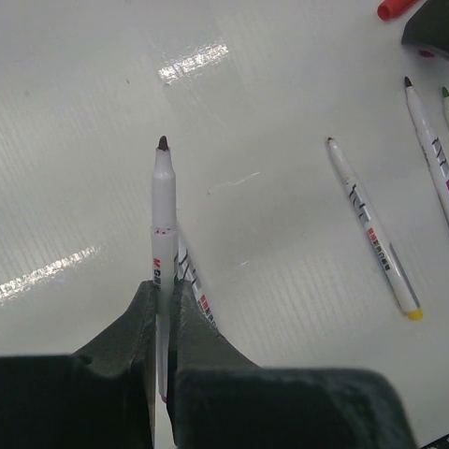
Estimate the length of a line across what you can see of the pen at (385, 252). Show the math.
Physical span ≈ 13.0 cm
Edges: (330, 138), (417, 319)
Span in pixels = √((417 - 330)² + (319 - 138)²) = 201 px
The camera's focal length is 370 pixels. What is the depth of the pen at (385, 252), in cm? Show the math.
Depth = focal length · physical span / span in pixels = 370 · 13.0 / 201 = 23.9 cm
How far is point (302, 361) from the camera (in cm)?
23.3
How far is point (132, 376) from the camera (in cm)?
6.3
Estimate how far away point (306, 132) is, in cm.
23.0
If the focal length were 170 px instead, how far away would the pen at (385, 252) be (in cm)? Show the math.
Depth = focal length · physical span / span in pixels = 170 · 13.0 / 201 = 11.0 cm
